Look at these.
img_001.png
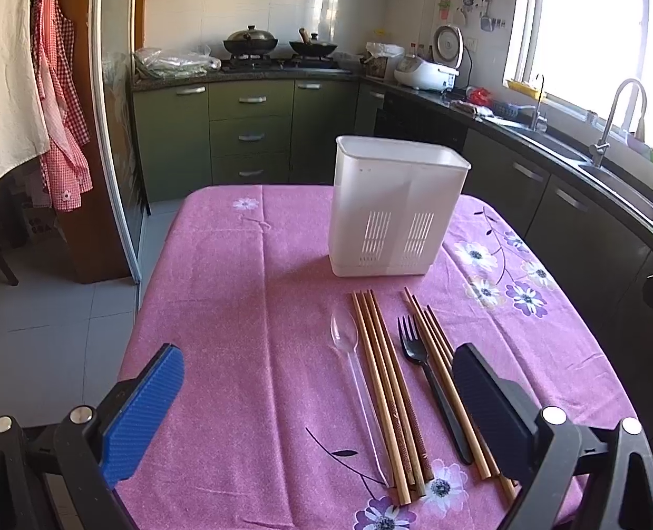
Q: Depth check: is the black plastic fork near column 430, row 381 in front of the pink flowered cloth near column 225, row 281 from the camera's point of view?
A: Yes.
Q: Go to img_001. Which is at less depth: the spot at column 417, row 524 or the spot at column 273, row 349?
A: Of the spot at column 417, row 524 and the spot at column 273, row 349, the lower depth value goes to the spot at column 417, row 524.
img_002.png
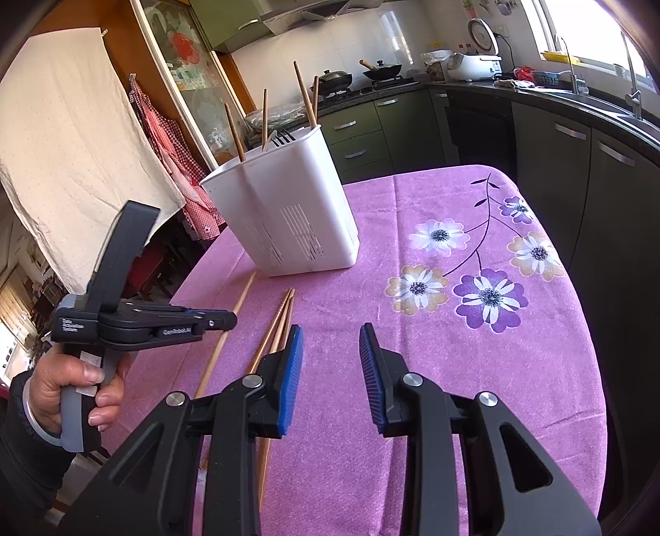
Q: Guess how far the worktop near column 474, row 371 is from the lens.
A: The estimated depth of the worktop near column 474, row 371 from the camera is 0.158 metres.
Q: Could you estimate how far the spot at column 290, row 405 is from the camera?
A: Seen from the camera, the spot at column 290, row 405 lies at a depth of 0.078 metres.
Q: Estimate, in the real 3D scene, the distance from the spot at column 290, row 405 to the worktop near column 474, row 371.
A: The vector from the spot at column 290, row 405 to the worktop near column 474, row 371 has a length of 0.150 metres.
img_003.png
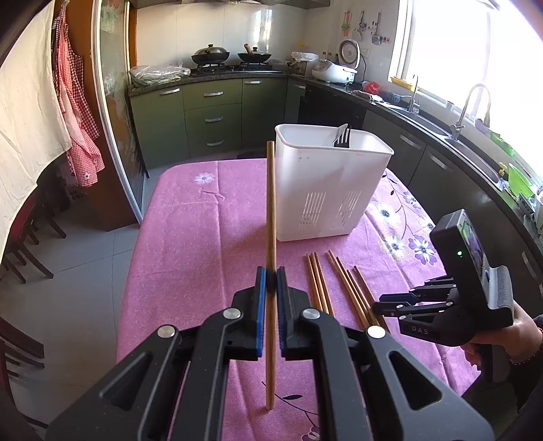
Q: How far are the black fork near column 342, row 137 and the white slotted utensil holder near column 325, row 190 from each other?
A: The distance separating the black fork near column 342, row 137 and the white slotted utensil holder near column 325, row 190 is roughly 0.082 metres.
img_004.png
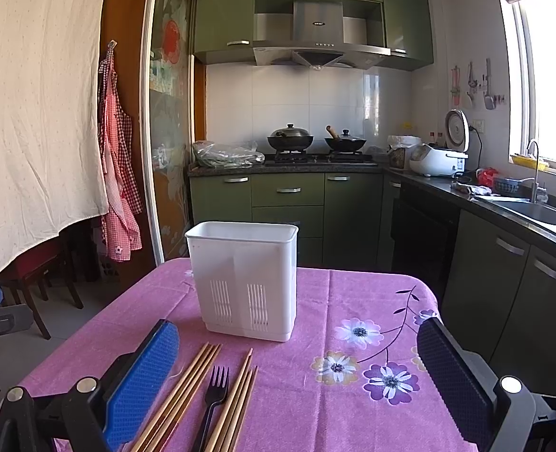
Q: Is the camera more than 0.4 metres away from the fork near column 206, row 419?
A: No.
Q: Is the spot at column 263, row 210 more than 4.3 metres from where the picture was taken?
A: No.
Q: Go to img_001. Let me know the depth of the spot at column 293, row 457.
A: The camera sees the spot at column 293, row 457 at a depth of 0.225 metres.
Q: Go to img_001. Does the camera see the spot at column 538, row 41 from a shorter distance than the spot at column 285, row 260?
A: No.
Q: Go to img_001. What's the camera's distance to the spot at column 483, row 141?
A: The depth of the spot at column 483, row 141 is 1.034 metres.
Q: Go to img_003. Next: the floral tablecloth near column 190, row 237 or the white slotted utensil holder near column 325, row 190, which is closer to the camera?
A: Depth-wise, of the floral tablecloth near column 190, row 237 and the white slotted utensil holder near column 325, row 190, the nearer is the white slotted utensil holder.
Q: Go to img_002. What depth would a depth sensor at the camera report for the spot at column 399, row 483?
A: The spot at column 399, row 483 is at a depth of 0.120 metres.
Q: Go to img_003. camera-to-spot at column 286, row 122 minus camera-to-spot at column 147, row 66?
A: The offset in depth of the spot at column 286, row 122 relative to the spot at column 147, row 66 is 0.707 metres.
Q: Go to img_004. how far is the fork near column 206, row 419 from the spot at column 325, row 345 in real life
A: A string stretched from the spot at column 325, row 345 to the fork near column 206, row 419 would measure 0.197 metres.
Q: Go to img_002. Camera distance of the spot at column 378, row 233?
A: The distance between the lens and the spot at column 378, row 233 is 0.329 metres.
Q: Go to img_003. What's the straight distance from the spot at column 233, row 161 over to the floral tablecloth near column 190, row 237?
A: The direct distance between the spot at column 233, row 161 and the floral tablecloth near column 190, row 237 works out to 0.235 metres.
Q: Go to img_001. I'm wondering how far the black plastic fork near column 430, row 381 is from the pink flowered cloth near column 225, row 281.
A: Straight-line distance, the pink flowered cloth near column 225, row 281 to the black plastic fork near column 430, row 381: 0.254 metres.
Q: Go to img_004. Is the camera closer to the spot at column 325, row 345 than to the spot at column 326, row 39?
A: Yes.
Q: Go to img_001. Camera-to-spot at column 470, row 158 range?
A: Relative to the camera, the spot at column 470, row 158 sits at a depth of 1.112 metres.
